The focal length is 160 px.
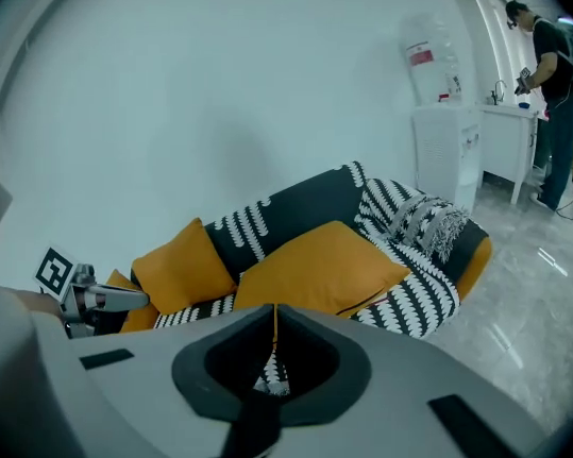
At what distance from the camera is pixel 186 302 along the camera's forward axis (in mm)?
681

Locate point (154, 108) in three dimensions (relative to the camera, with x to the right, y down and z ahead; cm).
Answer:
(-61.5, -57.4, 50.5)

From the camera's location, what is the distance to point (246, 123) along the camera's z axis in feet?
2.057

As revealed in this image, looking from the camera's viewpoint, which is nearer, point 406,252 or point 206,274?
point 406,252

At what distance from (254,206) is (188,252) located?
0.368 metres

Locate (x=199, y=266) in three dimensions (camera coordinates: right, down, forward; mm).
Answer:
(-379, 165, 633)

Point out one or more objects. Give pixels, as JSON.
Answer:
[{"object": "person", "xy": [559, 58]}]

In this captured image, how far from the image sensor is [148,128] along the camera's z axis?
21.12 inches

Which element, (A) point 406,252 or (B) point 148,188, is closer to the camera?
(A) point 406,252

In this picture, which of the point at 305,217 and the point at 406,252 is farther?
the point at 305,217

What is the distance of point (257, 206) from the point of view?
0.750 meters

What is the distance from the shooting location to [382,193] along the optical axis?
0.632 m

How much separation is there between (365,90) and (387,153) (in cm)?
35.6

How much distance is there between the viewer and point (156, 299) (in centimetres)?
65.5

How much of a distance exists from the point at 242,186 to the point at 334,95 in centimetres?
63.3

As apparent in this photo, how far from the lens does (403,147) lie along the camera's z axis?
77.3cm

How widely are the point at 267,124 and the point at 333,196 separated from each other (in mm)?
451

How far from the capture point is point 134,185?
0.635 m
